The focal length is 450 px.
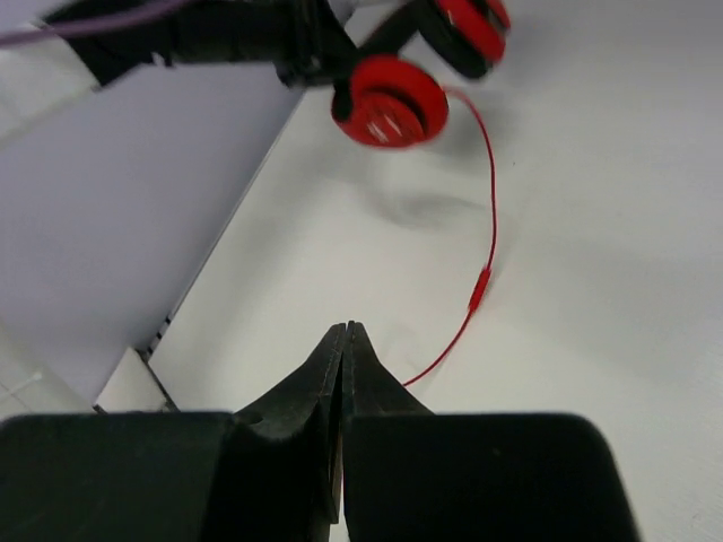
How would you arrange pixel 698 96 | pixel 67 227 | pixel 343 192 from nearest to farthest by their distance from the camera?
1. pixel 698 96
2. pixel 343 192
3. pixel 67 227

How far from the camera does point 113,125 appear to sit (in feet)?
2.115

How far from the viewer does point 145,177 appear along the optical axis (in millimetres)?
694

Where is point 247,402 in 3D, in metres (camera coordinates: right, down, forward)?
(-0.141, 0.156, 0.543)

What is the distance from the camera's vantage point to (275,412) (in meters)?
0.076

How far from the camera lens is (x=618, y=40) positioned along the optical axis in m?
0.428

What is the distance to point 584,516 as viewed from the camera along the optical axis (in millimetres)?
29

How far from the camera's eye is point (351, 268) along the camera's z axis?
20.67 inches

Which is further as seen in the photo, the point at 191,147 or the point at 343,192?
the point at 191,147

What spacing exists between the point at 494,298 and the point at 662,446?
0.538 ft

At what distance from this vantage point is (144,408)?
667 mm

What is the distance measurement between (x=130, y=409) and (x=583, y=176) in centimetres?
69.9

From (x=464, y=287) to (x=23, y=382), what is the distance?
411 mm

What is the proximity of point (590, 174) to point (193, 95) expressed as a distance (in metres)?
0.590

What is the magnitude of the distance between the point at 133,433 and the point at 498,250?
0.411m

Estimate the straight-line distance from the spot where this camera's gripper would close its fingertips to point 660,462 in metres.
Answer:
0.259

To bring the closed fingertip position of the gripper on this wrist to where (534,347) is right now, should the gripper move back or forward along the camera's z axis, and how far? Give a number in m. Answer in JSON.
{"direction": "forward", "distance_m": 0.212}

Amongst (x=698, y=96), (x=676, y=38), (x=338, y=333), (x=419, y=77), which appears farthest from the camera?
(x=676, y=38)

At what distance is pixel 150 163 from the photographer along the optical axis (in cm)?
69.2

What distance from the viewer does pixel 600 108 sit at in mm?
410

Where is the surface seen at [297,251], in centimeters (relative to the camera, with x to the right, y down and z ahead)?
(-8.9, -3.1, 60.0)

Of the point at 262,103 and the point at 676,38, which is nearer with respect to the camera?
the point at 676,38

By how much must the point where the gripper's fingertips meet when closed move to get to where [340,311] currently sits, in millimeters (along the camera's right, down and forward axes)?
(-21, 22, 359)

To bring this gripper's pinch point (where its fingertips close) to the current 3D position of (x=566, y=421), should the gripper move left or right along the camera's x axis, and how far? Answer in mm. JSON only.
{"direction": "right", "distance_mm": 20}

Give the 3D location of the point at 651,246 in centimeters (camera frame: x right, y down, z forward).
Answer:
(21.9, -2.1, 33.7)

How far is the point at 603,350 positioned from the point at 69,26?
1.494 feet

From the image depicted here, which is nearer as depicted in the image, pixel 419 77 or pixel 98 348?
pixel 419 77
